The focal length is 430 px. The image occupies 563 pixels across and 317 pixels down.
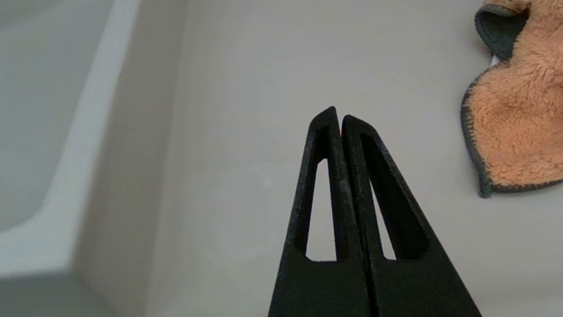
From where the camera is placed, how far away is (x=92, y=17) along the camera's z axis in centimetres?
35.3

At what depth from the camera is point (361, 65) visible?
0.856ft

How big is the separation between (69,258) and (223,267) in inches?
2.82

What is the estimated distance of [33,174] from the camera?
283mm

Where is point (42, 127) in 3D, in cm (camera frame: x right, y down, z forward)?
(-16.3, -2.1, 30.6)

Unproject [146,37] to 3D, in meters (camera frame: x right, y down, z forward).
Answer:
(-0.070, -0.063, 0.230)

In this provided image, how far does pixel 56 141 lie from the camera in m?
0.294

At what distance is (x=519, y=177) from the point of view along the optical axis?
0.647 feet

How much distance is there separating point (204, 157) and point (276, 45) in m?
0.092

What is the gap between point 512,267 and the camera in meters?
0.182

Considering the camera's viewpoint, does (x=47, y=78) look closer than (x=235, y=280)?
No

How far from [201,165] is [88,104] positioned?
6.9cm

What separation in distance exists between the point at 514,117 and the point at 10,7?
399mm

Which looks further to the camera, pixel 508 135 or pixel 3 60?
pixel 3 60

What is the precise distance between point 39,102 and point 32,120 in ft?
0.058

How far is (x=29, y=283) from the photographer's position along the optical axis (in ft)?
0.511

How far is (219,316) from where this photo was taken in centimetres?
19.3

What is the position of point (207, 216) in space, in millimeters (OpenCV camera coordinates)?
(-36, 29, 221)

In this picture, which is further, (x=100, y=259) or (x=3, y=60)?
(x=3, y=60)

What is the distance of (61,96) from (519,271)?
31.1 cm

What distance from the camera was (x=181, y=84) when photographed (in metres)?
0.274

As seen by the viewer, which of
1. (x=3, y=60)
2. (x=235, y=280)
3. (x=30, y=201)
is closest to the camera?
(x=235, y=280)

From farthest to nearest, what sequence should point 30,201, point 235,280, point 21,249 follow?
point 30,201
point 235,280
point 21,249
